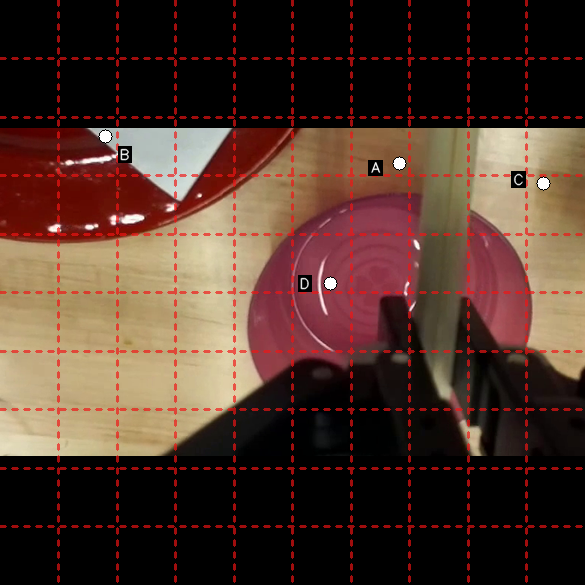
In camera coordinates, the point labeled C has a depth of 244 mm.
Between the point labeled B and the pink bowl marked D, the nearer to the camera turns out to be the point labeled B.
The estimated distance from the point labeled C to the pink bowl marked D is 110 mm.
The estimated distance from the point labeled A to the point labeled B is 126 mm.
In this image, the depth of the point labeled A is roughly 242 mm.
